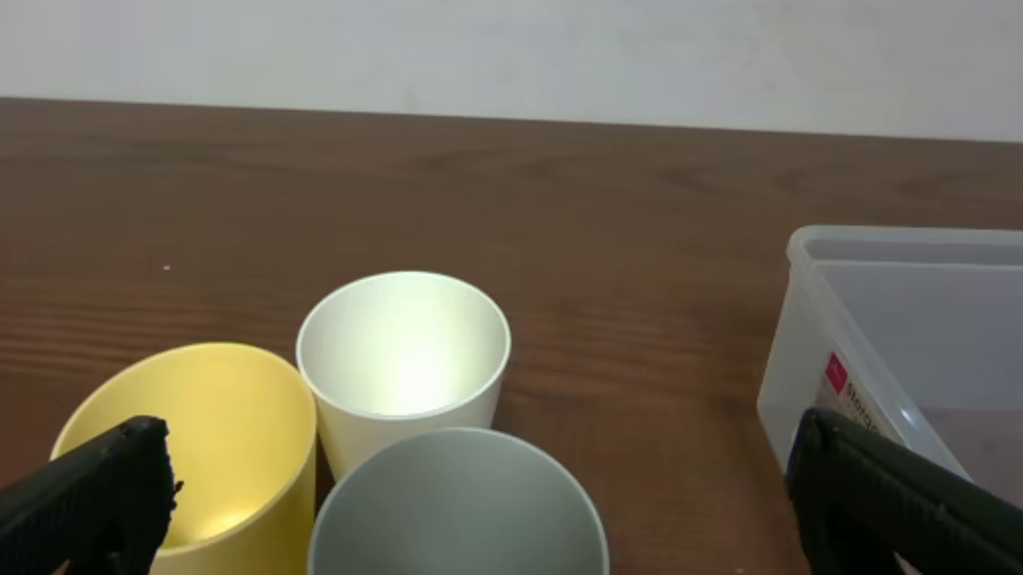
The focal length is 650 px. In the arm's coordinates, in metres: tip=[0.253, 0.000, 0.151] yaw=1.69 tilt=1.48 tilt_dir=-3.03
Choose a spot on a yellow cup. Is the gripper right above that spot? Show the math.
Yellow cup: pixel (230, 396)
Where the gripper would land: below the picture
Error right in the picture ~ -0.078 m
Error up in the picture ~ 0.100 m
Picture right, in the arm's axes = (cos(yaw), sin(yaw)) = (cos(1.69), sin(1.69)) = (-0.119, 0.993)
Picture up, in the arm's axes = (-sin(yaw), cos(yaw)) = (-0.993, -0.119)
Move = error right * picture right + error up * picture up = -0.078 * (-0.119, 0.993) + 0.100 * (-0.993, -0.119) = (-0.090, -0.089) m
New position = tip + move = (0.253, 0.000) + (-0.090, -0.089) = (0.163, -0.089) m
Distance to move = sqrt((-0.090)**2 + (-0.089)**2) = 0.127 m
Lined up (within 0.02 m)? 0.127 >= 0.02, so no
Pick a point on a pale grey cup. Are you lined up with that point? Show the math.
Pale grey cup: pixel (460, 504)
Where the gripper would land: below the picture
Error right in the picture ~ 0.005 m
Error up in the picture ~ 0.066 m
Picture right, in the arm's axes = (cos(yaw), sin(yaw)) = (cos(1.69), sin(1.69)) = (-0.119, 0.993)
Picture up, in the arm's axes = (-sin(yaw), cos(yaw)) = (-0.993, -0.119)
Move = error right * picture right + error up * picture up = 0.005 * (-0.119, 0.993) + 0.066 * (-0.993, -0.119) = (-0.066, -0.003) m
New position = tip + move = (0.253, 0.000) + (-0.066, -0.003) = (0.187, -0.003) m
Distance to move = sqrt((-0.066)**2 + (-0.003)**2) = 0.066 m
Lined up (within 0.02 m)? 0.066 >= 0.02, so no
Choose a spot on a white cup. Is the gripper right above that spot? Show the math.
White cup: pixel (404, 346)
Where the gripper would land: below the picture
Error right in the picture ~ -0.019 m
Error up in the picture ~ 0.142 m
Picture right, in the arm's axes = (cos(yaw), sin(yaw)) = (cos(1.69), sin(1.69)) = (-0.119, 0.993)
Picture up, in the arm's axes = (-sin(yaw), cos(yaw)) = (-0.993, -0.119)
Move = error right * picture right + error up * picture up = -0.019 * (-0.119, 0.993) + 0.142 * (-0.993, -0.119) = (-0.139, -0.036) m
New position = tip + move = (0.253, 0.000) + (-0.139, -0.036) = (0.114, -0.036) m
Distance to move = sqrt((-0.139)**2 + (-0.036)**2) = 0.144 m
Lined up (within 0.02 m)? 0.144 >= 0.02, so no
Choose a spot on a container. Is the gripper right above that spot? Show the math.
Container: pixel (940, 332)
Where the gripper would land: below the picture
Error right in the picture ~ 0.231 m
Error up in the picture ~ 0.169 m
Picture right, in the arm's axes = (cos(yaw), sin(yaw)) = (cos(1.69), sin(1.69)) = (-0.119, 0.993)
Picture up, in the arm's axes = (-sin(yaw), cos(yaw)) = (-0.993, -0.119)
Move = error right * picture right + error up * picture up = 0.231 * (-0.119, 0.993) + 0.169 * (-0.993, -0.119) = (-0.195, 0.209) m
New position = tip + move = (0.253, 0.000) + (-0.195, 0.209) = (0.058, 0.209) m
Distance to move = sqrt((-0.195)**2 + 0.209**2) = 0.286 m
Lined up (within 0.02 m)? 0.286 >= 0.02, so no
